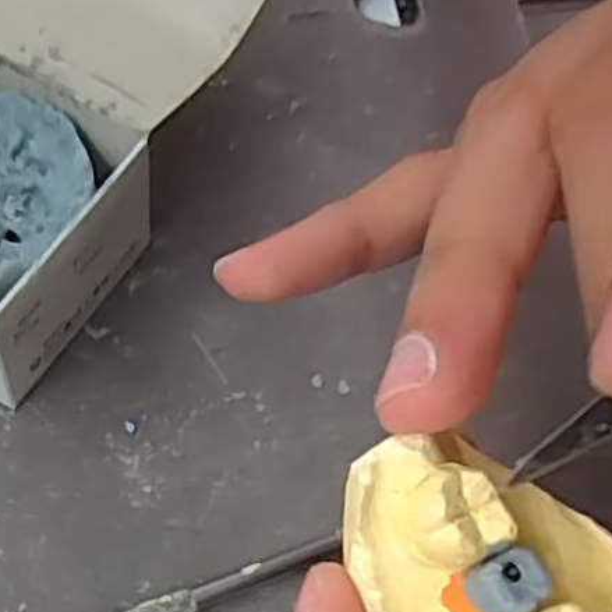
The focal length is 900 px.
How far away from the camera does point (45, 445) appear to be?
184mm

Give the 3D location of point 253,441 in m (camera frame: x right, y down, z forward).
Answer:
(-0.011, 0.029, 0.193)

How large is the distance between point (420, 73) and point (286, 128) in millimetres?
42

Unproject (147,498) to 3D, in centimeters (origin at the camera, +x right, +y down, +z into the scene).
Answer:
(-3.3, 4.0, 18.2)

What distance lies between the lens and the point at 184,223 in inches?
8.66

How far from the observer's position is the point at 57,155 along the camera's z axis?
0.643ft

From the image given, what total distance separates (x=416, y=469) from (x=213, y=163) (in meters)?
0.139

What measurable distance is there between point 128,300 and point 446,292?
11.1 cm

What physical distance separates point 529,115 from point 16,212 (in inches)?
4.62

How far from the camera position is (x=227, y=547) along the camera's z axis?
179mm

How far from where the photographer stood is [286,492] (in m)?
0.187

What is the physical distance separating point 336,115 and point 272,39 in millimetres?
29

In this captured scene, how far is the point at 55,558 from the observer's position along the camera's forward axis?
17.1cm

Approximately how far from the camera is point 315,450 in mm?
193

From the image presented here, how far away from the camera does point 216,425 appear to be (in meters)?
0.194

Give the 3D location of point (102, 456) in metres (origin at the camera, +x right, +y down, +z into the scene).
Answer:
(-0.043, 0.031, 0.185)

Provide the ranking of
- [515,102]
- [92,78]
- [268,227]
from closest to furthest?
1. [515,102]
2. [92,78]
3. [268,227]

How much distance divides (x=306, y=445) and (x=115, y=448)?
0.041 meters

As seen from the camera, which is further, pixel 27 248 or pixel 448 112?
pixel 448 112

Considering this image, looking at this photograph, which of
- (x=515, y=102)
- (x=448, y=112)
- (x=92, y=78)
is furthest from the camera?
(x=448, y=112)

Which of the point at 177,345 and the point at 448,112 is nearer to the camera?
the point at 177,345

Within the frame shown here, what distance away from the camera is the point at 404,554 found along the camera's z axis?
108mm
